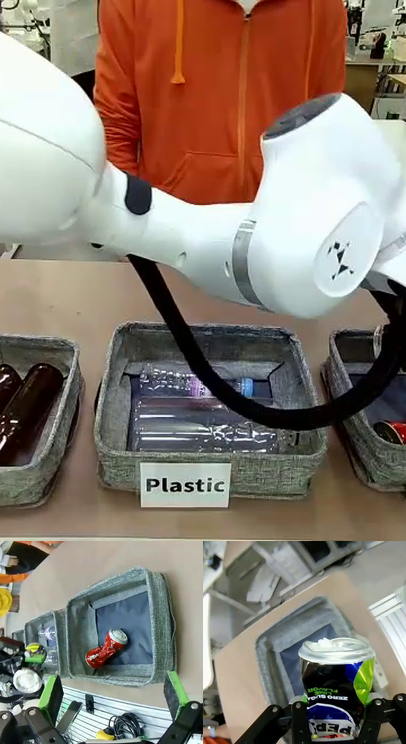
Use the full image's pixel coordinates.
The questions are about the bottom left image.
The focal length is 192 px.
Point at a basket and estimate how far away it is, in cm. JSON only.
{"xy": [163, 629], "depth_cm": 33.3}
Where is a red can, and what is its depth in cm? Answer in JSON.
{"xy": [107, 648], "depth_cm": 46.5}
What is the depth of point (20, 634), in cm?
101.2
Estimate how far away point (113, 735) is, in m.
0.664
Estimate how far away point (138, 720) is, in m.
0.608
